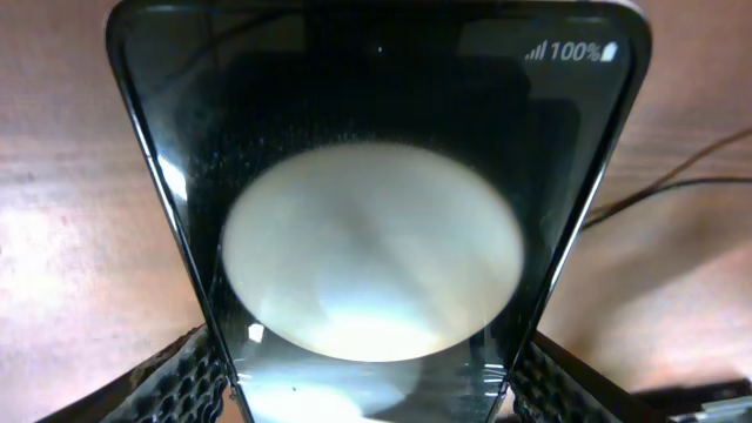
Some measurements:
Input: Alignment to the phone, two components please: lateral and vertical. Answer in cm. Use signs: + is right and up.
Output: 0.1, 5.7
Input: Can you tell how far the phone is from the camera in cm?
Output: 5.8
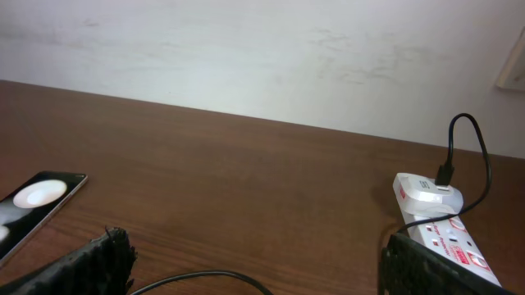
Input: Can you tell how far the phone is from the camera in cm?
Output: 33.4
